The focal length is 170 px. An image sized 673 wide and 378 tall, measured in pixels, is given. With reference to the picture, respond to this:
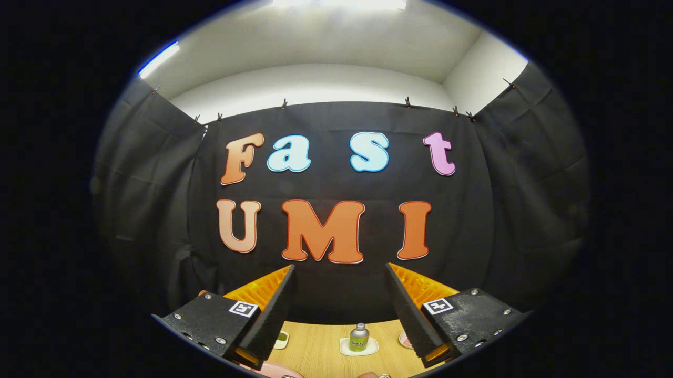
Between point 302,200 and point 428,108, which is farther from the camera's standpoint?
point 428,108

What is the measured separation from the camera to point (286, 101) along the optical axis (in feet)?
3.239

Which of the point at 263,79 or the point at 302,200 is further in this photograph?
the point at 263,79

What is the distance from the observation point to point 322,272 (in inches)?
26.47

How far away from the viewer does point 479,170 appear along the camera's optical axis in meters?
0.724

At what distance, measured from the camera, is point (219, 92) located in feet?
3.503

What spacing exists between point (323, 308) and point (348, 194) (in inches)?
24.64

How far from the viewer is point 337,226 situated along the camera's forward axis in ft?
2.306

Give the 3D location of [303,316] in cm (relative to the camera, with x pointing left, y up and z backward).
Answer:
(18.0, -67.9, -62.5)

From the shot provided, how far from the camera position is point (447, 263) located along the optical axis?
2.166ft

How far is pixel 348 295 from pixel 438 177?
76.0 centimetres

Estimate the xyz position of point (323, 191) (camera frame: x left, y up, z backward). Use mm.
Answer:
(75, 22, -741)

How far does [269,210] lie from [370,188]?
465 millimetres

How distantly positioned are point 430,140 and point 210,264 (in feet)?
4.894

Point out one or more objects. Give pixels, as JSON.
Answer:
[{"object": "wooden desk", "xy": [315, 346]}, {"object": "white coaster", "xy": [344, 351]}, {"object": "pink plate", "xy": [273, 370]}]

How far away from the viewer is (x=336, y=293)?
0.650 meters

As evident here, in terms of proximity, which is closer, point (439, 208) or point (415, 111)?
point (439, 208)

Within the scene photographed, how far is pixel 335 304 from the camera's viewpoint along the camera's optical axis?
2.095 feet
